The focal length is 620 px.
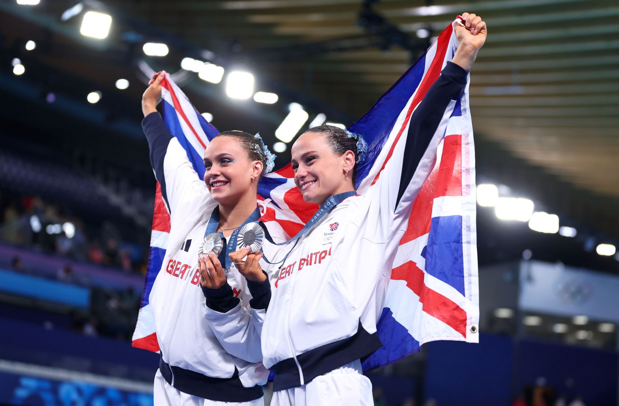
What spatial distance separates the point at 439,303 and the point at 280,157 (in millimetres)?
7901

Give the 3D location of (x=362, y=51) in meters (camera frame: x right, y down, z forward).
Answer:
(0.74, -2.10, 8.67)

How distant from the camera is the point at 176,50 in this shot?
818 centimetres

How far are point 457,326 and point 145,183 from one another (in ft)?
50.2

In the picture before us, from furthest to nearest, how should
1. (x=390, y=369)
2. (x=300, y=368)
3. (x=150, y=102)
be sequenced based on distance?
(x=390, y=369), (x=150, y=102), (x=300, y=368)

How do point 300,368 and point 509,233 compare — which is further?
point 509,233

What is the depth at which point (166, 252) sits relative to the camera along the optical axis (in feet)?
8.15

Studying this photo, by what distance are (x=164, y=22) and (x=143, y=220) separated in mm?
7759

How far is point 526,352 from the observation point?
13.8 metres

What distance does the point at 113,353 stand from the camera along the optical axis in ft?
27.2

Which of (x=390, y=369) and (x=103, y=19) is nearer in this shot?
(x=103, y=19)

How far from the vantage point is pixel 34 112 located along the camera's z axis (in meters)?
14.8

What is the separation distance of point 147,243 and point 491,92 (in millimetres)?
8711

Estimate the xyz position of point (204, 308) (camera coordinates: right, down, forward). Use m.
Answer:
(-0.38, 0.38, 2.25)

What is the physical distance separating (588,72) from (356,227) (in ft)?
23.4

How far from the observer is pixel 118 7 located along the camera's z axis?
8.61 metres

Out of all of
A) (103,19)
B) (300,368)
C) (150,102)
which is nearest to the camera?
(300,368)

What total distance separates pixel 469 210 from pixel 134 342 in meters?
1.62

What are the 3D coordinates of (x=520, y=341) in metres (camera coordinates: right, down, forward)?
(4.66, 3.05, 13.77)

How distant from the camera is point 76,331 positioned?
900cm

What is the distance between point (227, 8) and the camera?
8141mm

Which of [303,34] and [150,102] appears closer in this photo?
[150,102]

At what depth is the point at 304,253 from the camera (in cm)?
215
